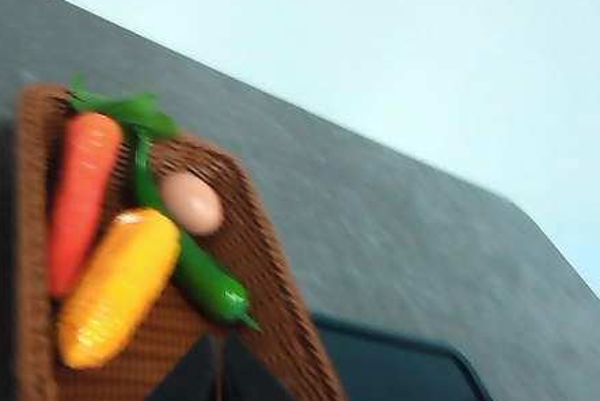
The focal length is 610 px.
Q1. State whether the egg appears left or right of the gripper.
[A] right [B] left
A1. B

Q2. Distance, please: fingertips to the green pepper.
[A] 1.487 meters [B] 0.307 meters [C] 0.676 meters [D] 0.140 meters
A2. B

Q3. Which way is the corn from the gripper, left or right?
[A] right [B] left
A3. B

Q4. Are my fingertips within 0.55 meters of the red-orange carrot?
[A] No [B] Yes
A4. B

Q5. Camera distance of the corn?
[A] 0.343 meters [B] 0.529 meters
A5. A

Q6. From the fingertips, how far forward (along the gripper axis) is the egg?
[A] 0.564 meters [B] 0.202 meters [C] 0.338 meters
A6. C

